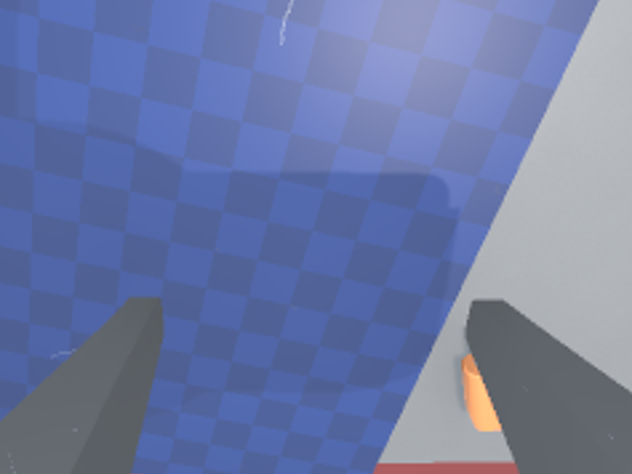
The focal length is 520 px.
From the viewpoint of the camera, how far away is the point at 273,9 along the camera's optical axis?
0.11 metres

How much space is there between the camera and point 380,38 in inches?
4.57

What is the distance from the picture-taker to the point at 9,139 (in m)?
0.12

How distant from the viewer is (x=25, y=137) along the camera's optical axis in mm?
119

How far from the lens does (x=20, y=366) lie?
0.15m

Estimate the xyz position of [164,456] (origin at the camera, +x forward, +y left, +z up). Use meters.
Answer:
(0.169, 0.052, -0.074)

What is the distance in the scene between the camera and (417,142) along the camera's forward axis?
0.13m

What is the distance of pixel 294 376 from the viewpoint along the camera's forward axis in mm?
157

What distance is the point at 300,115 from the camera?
4.81 inches

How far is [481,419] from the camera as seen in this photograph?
0.517 feet
